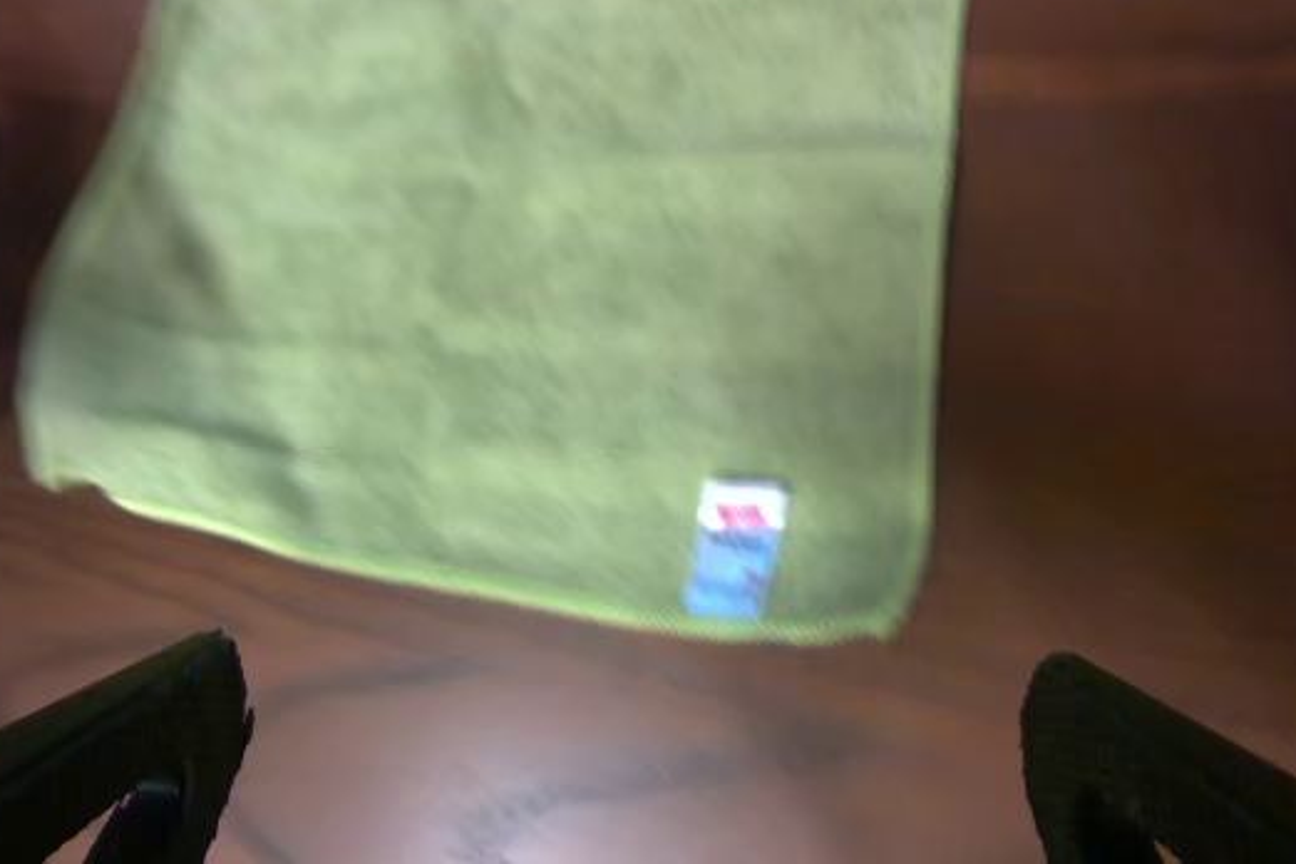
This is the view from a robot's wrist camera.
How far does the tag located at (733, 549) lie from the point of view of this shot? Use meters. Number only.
0.217
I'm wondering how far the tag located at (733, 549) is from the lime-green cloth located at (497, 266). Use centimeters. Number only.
11.7
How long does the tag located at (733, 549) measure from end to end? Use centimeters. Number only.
3.7
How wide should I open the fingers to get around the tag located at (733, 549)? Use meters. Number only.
0.023
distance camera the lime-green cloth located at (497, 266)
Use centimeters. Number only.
25.8
